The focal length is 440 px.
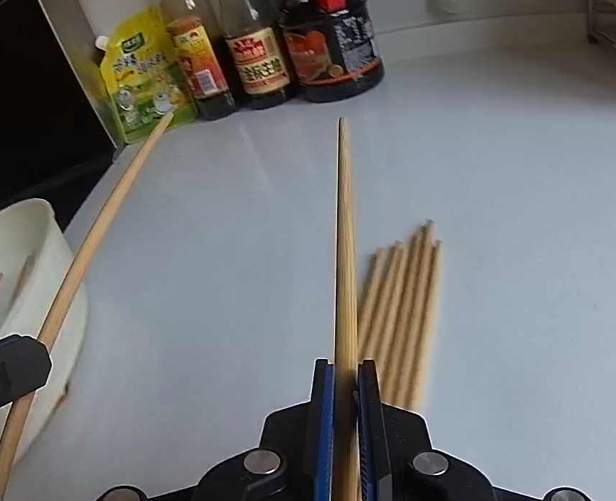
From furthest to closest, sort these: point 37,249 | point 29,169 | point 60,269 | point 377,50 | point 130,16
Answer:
point 29,169 → point 130,16 → point 377,50 → point 37,249 → point 60,269

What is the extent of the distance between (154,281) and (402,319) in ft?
0.662

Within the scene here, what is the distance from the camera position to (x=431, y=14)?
0.485 metres

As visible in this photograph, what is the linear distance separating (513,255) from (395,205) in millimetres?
96

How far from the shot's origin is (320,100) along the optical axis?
0.482 metres

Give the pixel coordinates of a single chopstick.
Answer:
(345,231)

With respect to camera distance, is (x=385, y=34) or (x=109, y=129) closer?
(x=385, y=34)

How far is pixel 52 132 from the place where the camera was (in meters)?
0.570

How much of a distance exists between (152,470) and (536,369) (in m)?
0.208

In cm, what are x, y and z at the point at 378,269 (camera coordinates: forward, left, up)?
(26.5, -4.2, -1.1)

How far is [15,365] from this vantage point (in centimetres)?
12.2

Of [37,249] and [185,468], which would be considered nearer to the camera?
[185,468]

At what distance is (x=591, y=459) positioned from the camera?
0.479ft

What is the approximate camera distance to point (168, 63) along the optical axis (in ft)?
1.792

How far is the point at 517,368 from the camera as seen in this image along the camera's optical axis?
0.192 m

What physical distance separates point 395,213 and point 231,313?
13.0cm

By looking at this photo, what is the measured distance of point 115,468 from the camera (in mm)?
218

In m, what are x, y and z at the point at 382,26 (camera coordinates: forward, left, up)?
(0.507, -0.090, 0.286)
